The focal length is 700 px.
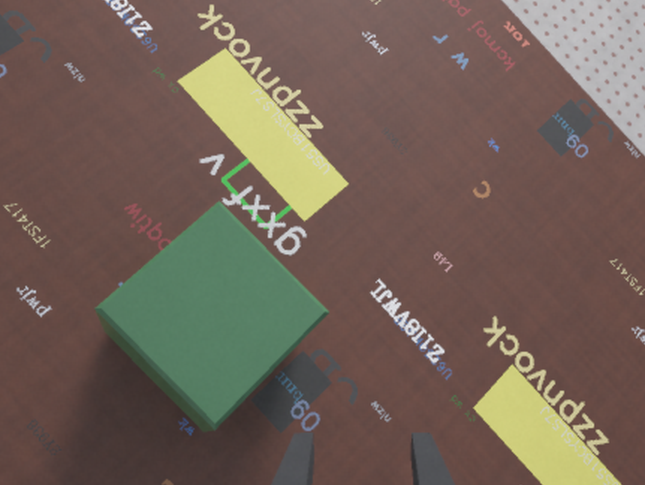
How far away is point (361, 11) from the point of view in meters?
0.28

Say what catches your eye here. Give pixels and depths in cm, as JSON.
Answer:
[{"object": "cube", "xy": [210, 316], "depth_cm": 19.2}]

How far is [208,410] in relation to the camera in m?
0.18

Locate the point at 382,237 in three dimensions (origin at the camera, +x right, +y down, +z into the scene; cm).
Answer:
(2.2, -0.2, 25.9)

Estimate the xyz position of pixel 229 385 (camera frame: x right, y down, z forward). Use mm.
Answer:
(-25, 38, 188)

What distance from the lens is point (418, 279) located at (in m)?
0.26

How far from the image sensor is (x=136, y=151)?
24.6 centimetres

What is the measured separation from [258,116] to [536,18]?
1.40 meters

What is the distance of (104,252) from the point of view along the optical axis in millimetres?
235

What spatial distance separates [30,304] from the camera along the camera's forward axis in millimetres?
225

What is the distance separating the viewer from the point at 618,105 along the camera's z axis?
1.49 metres

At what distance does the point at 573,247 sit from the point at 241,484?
156 millimetres

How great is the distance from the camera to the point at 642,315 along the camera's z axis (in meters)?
0.28
